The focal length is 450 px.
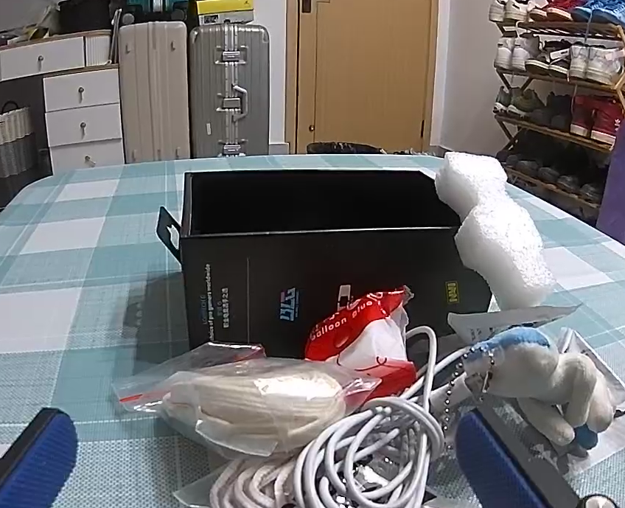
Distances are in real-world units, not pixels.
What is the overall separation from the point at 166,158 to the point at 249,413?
1938 millimetres

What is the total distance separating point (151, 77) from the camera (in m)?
1.736

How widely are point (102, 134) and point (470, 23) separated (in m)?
2.044

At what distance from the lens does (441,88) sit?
8.633 feet

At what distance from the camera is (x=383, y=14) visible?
7.751 ft

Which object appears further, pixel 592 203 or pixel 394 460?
pixel 592 203

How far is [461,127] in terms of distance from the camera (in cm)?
253.8

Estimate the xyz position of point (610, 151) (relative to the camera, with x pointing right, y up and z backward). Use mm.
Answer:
(1031, 361, -1286)

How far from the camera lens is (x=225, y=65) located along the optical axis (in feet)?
5.880

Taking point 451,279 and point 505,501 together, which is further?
point 451,279

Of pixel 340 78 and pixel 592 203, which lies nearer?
pixel 592 203

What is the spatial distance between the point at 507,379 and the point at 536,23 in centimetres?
184.3

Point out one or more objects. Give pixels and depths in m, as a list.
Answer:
- checked tablecloth (35, 306): 0.264 m
- red-and-white packet (360, 335): 0.192 m

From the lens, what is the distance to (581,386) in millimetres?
157

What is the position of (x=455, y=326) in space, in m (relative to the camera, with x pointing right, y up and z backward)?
(0.064, -0.032, -0.193)

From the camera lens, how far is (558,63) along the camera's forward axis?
1397mm

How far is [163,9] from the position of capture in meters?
1.669

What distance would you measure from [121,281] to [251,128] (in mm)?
1749
